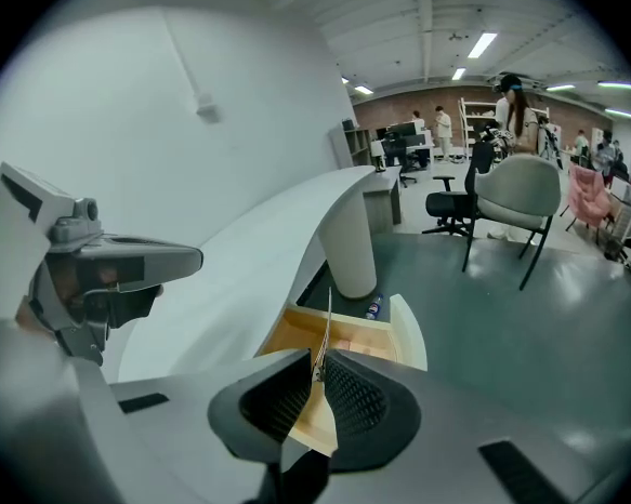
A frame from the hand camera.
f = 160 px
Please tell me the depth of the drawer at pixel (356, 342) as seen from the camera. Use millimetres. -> 316 mm
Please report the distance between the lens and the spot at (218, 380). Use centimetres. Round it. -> 6 cm
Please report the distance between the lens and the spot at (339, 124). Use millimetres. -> 1503 mm
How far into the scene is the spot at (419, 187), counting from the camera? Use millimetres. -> 2711 mm
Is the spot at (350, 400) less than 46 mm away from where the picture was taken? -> No
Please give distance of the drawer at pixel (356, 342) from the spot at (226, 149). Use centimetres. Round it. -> 94 cm
